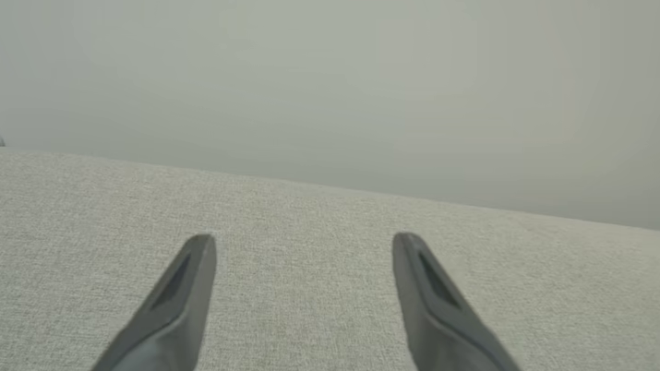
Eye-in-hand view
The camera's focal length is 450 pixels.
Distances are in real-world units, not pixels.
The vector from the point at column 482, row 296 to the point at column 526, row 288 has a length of 4.9 centimetres.
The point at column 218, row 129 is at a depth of 67.5 centimetres.
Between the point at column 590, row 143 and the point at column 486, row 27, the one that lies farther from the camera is the point at column 590, row 143.
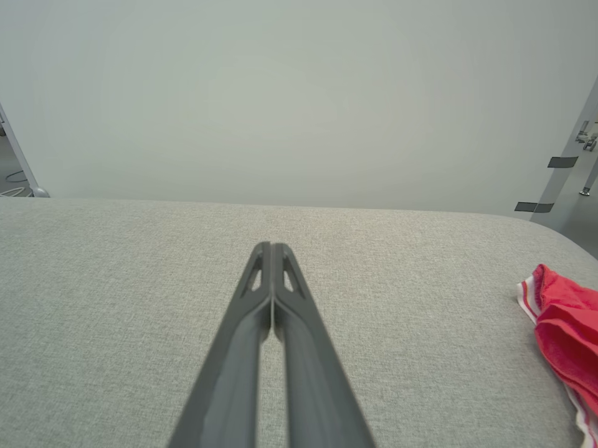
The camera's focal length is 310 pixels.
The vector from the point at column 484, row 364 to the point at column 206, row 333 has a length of 21.6 centimetres.
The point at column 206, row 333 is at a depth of 24.7 centimetres.
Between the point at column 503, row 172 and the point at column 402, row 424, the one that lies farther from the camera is the point at column 503, row 172.
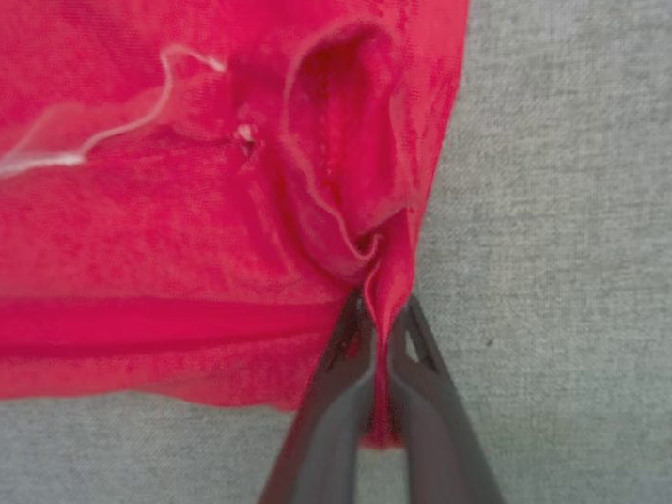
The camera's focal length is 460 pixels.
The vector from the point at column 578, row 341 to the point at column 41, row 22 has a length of 12.9 centimetres.
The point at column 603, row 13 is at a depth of 8.2 centimetres.
